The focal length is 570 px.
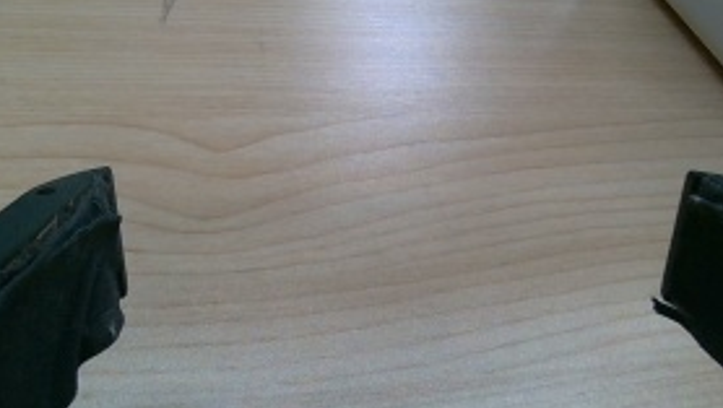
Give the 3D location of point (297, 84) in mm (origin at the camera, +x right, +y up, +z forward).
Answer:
(-21, 40, 187)

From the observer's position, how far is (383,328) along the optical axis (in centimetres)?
13.3

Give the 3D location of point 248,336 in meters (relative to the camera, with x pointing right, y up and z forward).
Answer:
(-0.025, -0.030, 0.127)

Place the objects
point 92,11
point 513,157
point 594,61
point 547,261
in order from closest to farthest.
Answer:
point 547,261
point 513,157
point 92,11
point 594,61

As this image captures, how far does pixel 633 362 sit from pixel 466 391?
42 millimetres

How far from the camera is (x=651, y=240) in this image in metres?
0.162

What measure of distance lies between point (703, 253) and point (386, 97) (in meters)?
0.119

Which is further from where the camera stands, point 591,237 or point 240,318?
point 591,237

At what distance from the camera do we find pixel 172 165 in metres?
0.156

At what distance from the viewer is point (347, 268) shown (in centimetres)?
14.2

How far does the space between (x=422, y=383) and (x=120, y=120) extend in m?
0.114

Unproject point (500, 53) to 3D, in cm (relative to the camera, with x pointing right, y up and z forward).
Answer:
(5.3, 5.8, 21.6)

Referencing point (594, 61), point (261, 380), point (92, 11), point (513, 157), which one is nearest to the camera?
point (261, 380)

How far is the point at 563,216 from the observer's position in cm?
16.4

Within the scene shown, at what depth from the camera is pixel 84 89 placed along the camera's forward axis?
0.172 m

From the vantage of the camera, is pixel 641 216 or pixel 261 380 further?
pixel 641 216

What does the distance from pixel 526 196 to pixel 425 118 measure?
4.1 centimetres

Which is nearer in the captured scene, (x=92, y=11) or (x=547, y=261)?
(x=547, y=261)

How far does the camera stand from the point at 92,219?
78 millimetres

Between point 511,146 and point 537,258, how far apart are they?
43 mm

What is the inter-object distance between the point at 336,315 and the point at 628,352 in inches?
2.74

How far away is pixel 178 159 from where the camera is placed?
158mm

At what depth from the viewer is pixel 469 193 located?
16.5 cm
